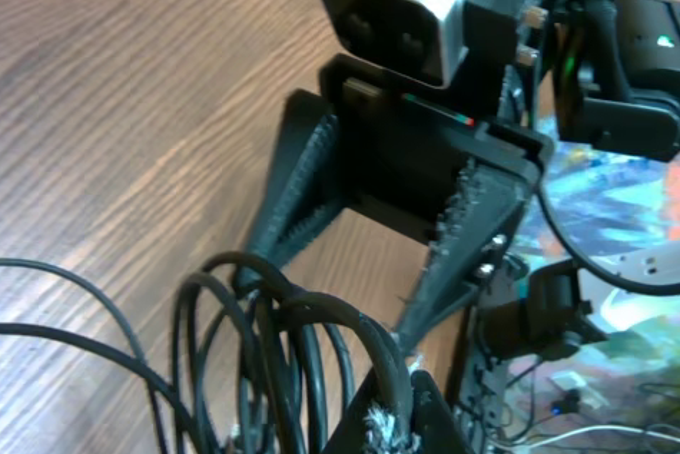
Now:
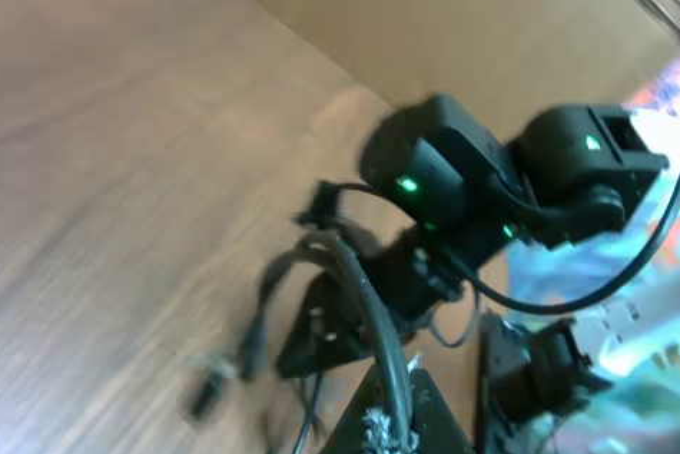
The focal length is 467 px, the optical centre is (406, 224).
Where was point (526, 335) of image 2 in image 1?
[522, 268]
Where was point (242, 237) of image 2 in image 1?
[231, 114]
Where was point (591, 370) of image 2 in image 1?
[590, 318]
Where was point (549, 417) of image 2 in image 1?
[533, 356]
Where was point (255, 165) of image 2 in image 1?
[255, 32]
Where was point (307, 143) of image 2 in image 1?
[317, 18]
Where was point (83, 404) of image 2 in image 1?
[25, 278]
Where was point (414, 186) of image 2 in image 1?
moved
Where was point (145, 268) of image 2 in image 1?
[111, 132]
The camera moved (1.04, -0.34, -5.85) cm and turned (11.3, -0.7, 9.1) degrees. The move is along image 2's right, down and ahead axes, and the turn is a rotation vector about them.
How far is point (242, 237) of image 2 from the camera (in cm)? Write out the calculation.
In image 1: (231, 114)
Lens distortion: small
Without the rotation = (231, 114) rotated by (-11.3, 0.7, -9.1) degrees = (233, 236)
Disparity in x = 233 - 242 = -9 px, too small to triangulate
Depth ≈ 52.7 cm
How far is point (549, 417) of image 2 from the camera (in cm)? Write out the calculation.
In image 1: (533, 356)
Lens distortion: small
Without the rotation = (533, 356) rotated by (-11.3, 0.7, -9.1) degrees = (578, 438)
Disparity in x = 578 - 549 = 29 px
Pixels from centre = 578 - 406 = 172 px
Depth = (focal length * move right - pixels from centre * move ahead) / disparity = (467 * 1.04 - 172 * (-5.85)) / 29 = (485.68 - (-1006.2)) / 29 = 1491.88 / 29 = 51.4 cm
